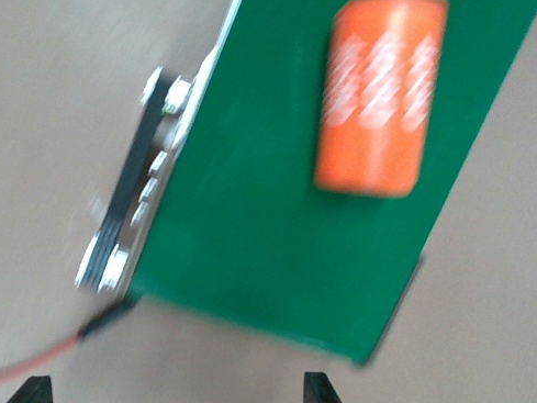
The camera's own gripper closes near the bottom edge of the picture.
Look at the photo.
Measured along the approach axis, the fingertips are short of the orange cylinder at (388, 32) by 0.034 m.
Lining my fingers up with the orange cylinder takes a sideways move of 0.089 m to the right.
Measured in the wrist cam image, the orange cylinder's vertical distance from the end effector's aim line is 0.144 m up.
